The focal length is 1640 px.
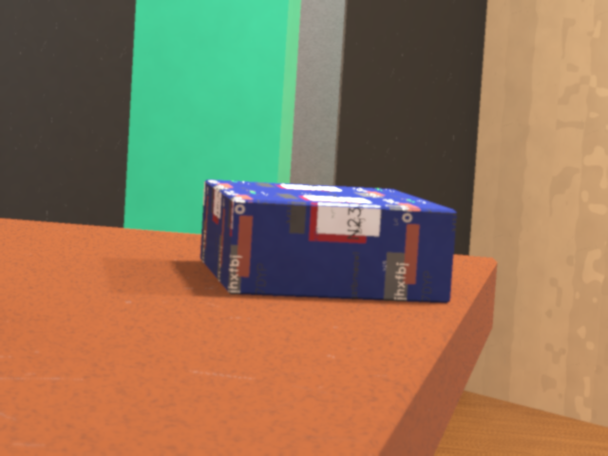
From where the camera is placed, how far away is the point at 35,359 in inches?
13.96

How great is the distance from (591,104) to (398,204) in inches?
143.89

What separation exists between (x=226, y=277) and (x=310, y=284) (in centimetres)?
2.5

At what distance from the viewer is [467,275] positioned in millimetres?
575

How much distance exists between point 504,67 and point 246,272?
388.3 cm

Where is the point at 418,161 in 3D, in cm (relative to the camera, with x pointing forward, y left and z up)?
(425.2, -29.7, 17.4)

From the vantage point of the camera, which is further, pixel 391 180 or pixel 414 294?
pixel 391 180

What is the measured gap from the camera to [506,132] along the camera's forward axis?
169.27 inches

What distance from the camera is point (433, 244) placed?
492 mm

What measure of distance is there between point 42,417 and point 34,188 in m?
3.290

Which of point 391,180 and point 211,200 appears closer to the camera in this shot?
point 211,200

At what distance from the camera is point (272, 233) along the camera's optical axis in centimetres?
48.3

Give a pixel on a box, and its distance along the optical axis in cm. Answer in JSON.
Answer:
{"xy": [327, 242], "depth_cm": 48.6}

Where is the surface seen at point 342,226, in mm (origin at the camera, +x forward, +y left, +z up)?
(487, -11, 0)

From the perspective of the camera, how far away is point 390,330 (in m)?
0.432

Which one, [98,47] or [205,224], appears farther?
[98,47]

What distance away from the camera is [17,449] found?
0.269 m

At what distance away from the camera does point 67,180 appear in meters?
3.590
